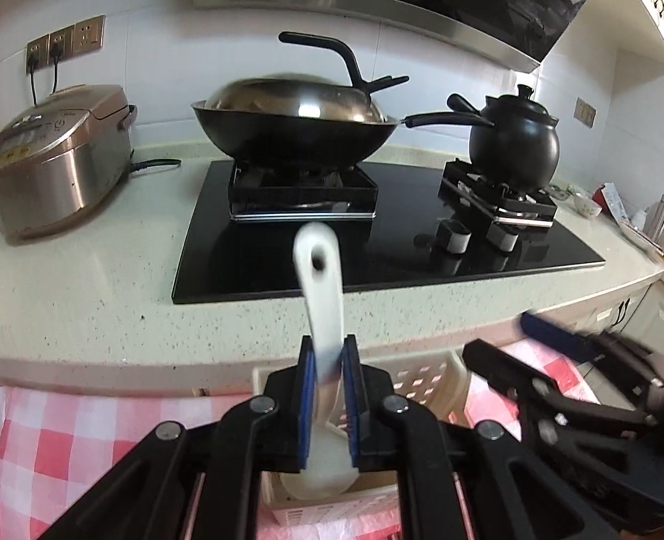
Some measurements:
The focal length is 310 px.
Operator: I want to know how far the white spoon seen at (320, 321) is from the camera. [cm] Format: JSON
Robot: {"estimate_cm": 11.3}
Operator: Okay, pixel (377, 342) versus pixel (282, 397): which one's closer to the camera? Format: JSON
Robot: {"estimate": "pixel (282, 397)"}
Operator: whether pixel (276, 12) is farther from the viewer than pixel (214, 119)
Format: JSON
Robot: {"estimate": true}
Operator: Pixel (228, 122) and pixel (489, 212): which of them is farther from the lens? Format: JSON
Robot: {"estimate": "pixel (489, 212)"}
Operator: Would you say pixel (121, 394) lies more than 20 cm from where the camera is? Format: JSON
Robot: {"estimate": true}
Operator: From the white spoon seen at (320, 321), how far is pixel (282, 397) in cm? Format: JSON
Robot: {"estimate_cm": 3.4}
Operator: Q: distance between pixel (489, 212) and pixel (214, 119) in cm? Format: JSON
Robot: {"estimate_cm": 50.5}
